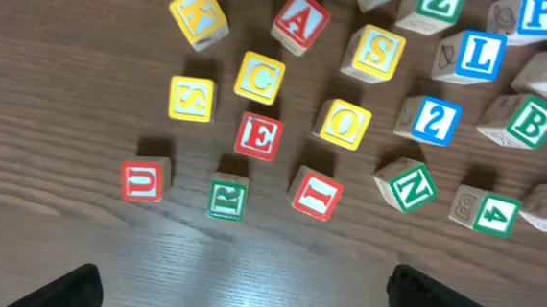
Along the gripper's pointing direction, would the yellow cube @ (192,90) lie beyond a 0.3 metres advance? no
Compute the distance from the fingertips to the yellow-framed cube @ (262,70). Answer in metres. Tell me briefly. Distance from the fingertips to the yellow-framed cube @ (262,70): 0.163 metres.
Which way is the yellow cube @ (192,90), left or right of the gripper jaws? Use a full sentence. Measured against the claw, the yellow cube @ (192,90) lies left.
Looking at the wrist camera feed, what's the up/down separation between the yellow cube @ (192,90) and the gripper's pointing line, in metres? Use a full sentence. Relative to where the jaws point in the wrist view, the yellow cube @ (192,90) is 0.027 metres up.
